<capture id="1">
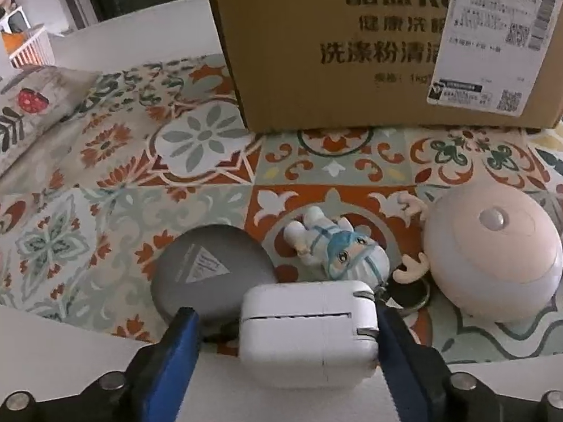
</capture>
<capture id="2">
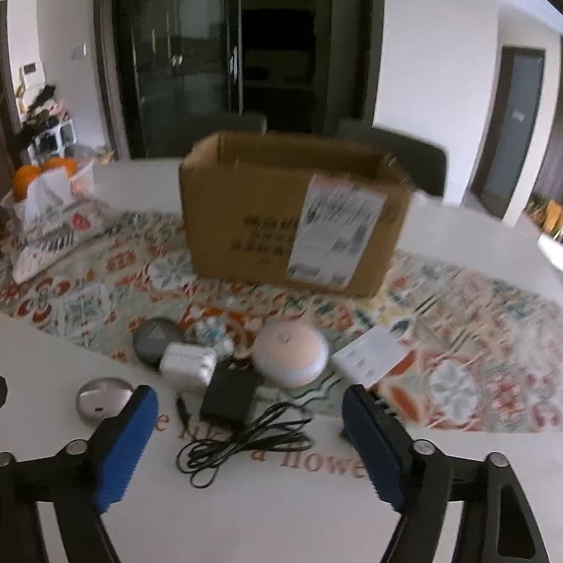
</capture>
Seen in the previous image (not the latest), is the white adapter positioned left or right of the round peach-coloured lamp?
left
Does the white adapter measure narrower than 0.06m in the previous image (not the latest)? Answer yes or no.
Yes
